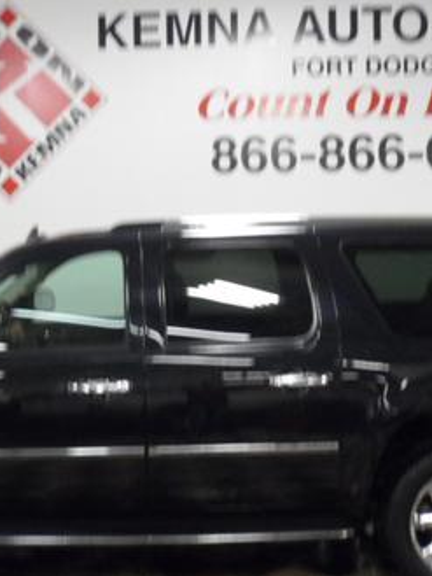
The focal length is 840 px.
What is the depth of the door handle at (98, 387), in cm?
413.7
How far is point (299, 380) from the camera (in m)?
4.111
